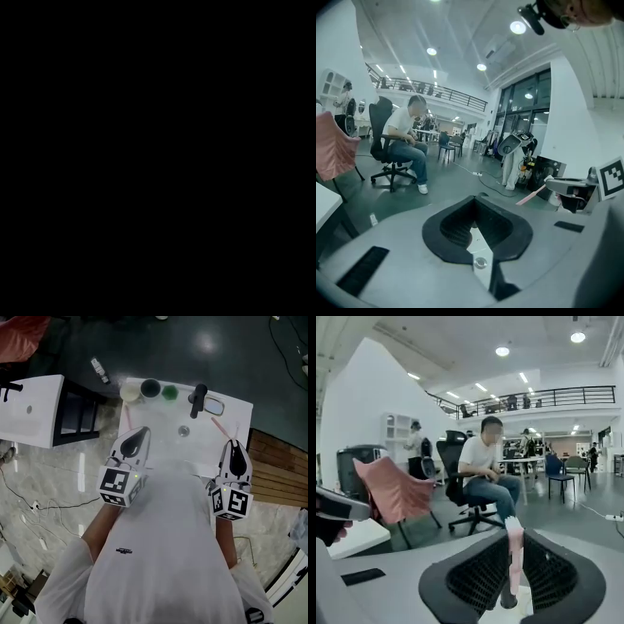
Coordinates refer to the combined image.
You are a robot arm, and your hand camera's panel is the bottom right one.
The estimated depth of the surface at (488, 434) from the camera is 1.37 m.
From the viewpoint of this photo, the surface at (556, 488) is 2.82 m away.
The distance between the camera and the surface at (551, 385) comes out to 4.58 m.
The straight-line distance between the surface at (556, 488) and the surface at (406, 451) is 3.71 m.
The depth at the surface at (570, 427) is 4.80 m.
The distance between the lens and the surface at (406, 451) is 3.64 m.
Measured from the camera, the surface at (488, 490) is 1.26 m away.
From where the picture was taken, the surface at (619, 488) is about 1.98 m away.
